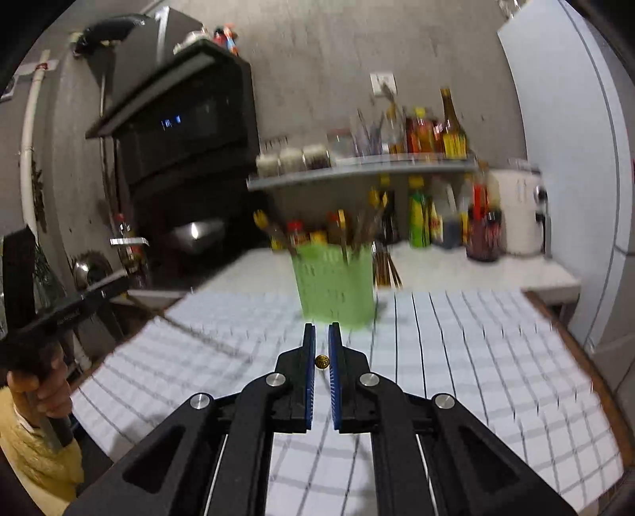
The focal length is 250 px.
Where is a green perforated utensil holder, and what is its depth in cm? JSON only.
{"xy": [336, 291], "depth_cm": 41.6}
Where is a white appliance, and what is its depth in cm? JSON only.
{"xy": [523, 230], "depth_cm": 55.9}
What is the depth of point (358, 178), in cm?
83.8
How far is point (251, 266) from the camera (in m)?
0.857
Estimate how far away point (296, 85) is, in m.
0.745
